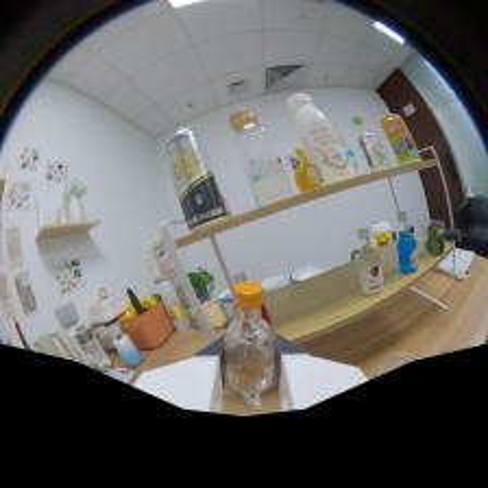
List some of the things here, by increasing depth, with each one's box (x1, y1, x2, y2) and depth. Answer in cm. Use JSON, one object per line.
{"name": "clear bottle with label", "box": [353, 118, 390, 170], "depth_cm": 20.3}
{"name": "white plastic bottle", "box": [288, 94, 355, 185], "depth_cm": 20.4}
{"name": "black and silver can", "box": [166, 126, 229, 229], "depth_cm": 21.8}
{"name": "clear bottle with label", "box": [355, 229, 383, 296], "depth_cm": 21.8}
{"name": "glass bottle with cork lid", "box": [229, 109, 294, 207], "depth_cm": 22.6}
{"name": "yellow glass bottle", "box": [296, 148, 320, 192], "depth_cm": 32.0}
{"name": "blue bottle", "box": [113, 333, 144, 368], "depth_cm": 47.8}
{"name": "orange basket", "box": [118, 301, 174, 351], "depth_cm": 58.4}
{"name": "white plastic bottle", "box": [157, 281, 190, 331], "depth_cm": 69.3}
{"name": "green potted plant", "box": [187, 266, 216, 303], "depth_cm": 143.2}

